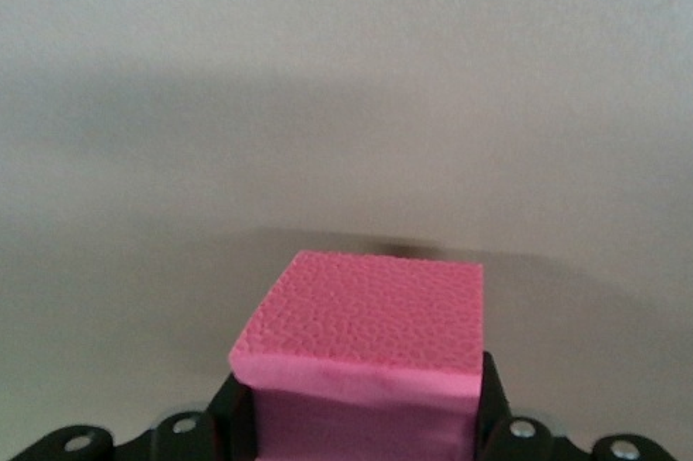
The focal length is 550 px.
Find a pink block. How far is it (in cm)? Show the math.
Location: (359, 354)
Edge pixels: (250, 386), (479, 386)
Span in pixels = 479 − 250 = 229 px
Actual span ≈ 5.6 cm
Depth = focal length × actual span / span in pixels = 550 × 5.6 / 229 = 13.4 cm
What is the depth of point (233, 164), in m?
0.21
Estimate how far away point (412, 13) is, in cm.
18.9
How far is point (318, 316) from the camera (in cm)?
14.9
